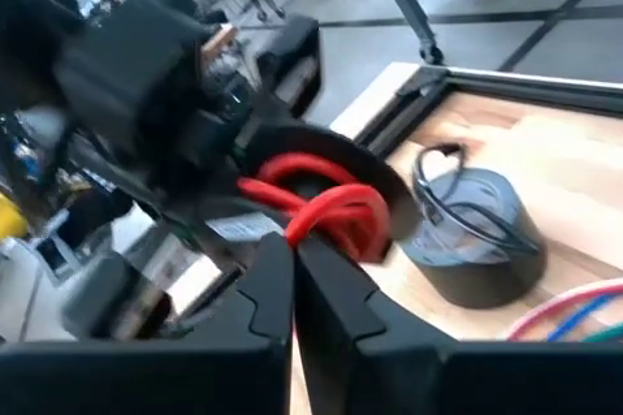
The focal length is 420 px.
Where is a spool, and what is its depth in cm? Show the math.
Position in the image: (483, 273)
Opposite edges: (428, 280), (521, 201)
Apparent span = sqrt((521 - 428)^2 + (280 - 201)^2) = 122 px
Physical span ≈ 10.0 cm
Distance = focal length * physical span / apparent span = 420 * 10.0 / 122 = 34.4 cm
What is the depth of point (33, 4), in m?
0.171
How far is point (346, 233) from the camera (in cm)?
12.1
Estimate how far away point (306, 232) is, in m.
0.102
